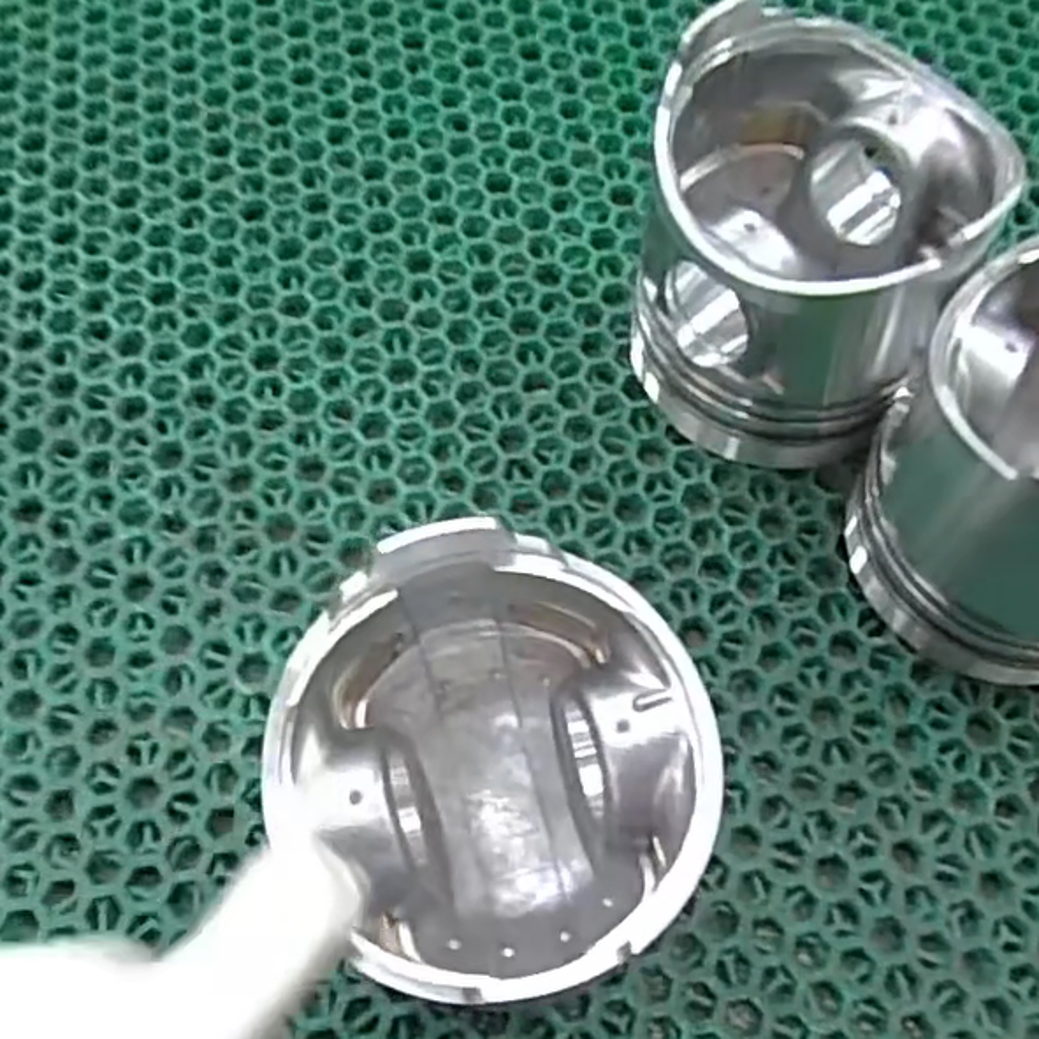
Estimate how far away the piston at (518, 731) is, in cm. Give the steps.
Edge pixels: (491, 518), (491, 1005)
Actual size ≈ 10.9 cm
Apparent size = 1005 - 518 = 487 px
Focal length ≈ 1020 px
Distance from the camera = focal length · actual size / apparent size = 1020 · 10.9 / 487 = 22.8 cm
